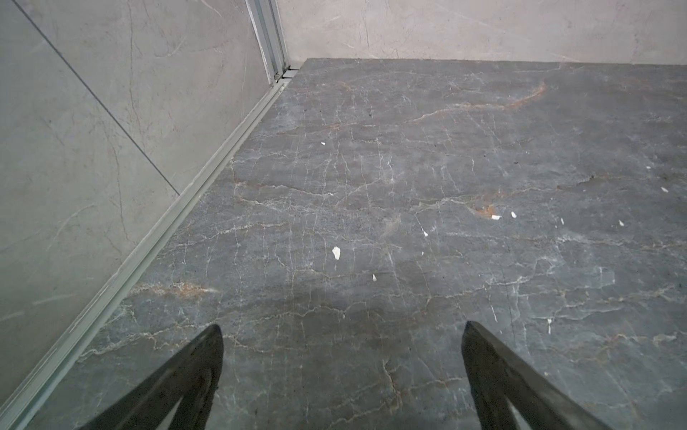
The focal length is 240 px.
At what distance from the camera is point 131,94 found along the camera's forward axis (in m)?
0.241

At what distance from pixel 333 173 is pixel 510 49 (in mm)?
329

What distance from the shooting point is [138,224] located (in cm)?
26.6

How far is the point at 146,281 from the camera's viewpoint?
18.8cm

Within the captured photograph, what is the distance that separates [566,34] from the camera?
32.2cm

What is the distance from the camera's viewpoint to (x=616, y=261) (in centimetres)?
16.2

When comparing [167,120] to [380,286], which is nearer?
[380,286]

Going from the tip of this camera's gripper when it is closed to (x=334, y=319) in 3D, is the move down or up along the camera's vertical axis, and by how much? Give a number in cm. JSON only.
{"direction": "down", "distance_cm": 2.0}

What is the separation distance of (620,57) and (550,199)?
0.298 metres

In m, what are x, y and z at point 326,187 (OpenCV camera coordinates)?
(-0.016, -0.015, 0.228)

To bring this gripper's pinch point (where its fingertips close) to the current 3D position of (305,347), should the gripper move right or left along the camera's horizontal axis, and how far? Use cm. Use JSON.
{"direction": "left", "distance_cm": 2.3}

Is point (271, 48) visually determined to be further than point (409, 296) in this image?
Yes

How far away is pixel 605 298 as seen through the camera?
0.150 meters

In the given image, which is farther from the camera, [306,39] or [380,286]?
[306,39]

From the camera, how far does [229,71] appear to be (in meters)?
0.358

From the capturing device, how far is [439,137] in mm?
256

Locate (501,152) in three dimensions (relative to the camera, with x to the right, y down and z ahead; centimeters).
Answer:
(15.4, -4.7, 23.4)

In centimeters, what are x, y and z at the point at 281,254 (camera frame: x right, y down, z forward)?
(-4.9, 3.7, 19.0)

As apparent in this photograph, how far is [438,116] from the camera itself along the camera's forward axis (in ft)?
0.911

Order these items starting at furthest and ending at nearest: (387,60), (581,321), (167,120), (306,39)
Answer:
(306,39) → (387,60) → (167,120) → (581,321)

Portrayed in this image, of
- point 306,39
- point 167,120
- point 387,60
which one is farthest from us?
point 306,39

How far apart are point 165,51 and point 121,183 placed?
0.143 meters

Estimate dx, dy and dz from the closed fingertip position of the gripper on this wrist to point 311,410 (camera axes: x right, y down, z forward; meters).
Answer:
(-0.017, 0.054, 0.037)

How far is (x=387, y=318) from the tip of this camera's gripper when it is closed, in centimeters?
7.0

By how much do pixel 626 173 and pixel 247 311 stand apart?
1.069 feet

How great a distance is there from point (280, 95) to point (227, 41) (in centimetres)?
10.7

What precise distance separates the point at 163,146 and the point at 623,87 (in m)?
0.540
